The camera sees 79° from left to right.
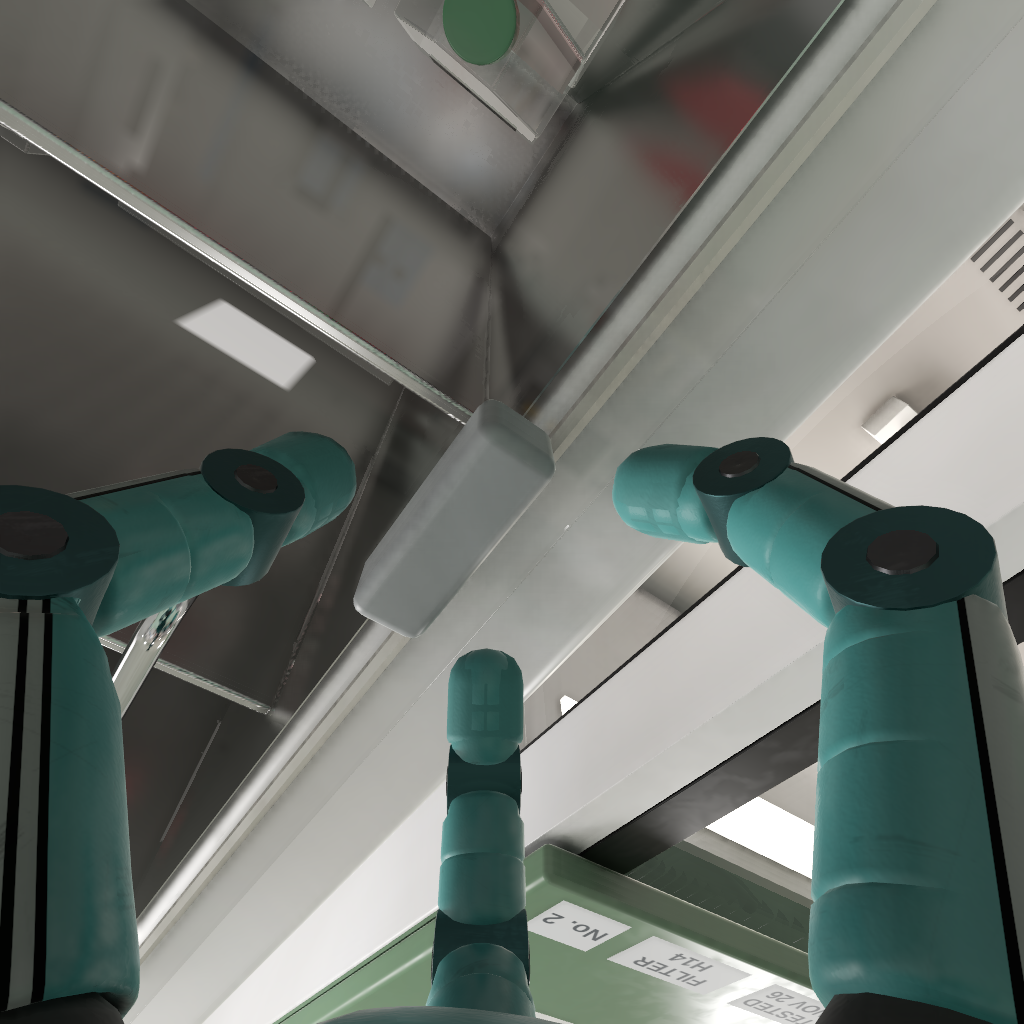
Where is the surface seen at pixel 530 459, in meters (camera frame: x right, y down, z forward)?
(0.004, -0.011, 0.129)

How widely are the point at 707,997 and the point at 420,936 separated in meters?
0.232

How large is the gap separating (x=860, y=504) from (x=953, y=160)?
0.325 feet

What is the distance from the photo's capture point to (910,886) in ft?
0.160

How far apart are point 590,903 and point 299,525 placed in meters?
0.405

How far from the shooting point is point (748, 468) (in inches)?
4.08

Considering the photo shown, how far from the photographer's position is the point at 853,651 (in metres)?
0.068

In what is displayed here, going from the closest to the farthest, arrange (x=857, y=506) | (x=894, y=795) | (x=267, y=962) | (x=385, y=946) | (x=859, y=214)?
(x=894, y=795)
(x=857, y=506)
(x=859, y=214)
(x=385, y=946)
(x=267, y=962)

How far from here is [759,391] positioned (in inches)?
6.17

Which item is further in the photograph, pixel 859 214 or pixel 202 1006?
pixel 202 1006

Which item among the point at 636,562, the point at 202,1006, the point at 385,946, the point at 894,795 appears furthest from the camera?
the point at 385,946

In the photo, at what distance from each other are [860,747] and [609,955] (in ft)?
1.629

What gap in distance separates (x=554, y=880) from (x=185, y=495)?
15.65 inches

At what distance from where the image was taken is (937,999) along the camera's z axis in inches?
1.72

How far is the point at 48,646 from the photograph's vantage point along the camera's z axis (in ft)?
0.199

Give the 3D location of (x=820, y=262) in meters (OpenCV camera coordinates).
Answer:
(0.071, -0.057, 0.142)

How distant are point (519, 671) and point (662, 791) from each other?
287 millimetres

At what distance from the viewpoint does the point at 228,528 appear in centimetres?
9.2

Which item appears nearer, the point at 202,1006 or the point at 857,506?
the point at 857,506

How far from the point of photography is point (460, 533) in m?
0.137

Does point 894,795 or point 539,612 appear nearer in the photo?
point 894,795

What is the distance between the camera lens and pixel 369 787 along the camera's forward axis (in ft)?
0.750

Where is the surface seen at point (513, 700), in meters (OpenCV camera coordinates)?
(0.000, 0.045, 0.148)
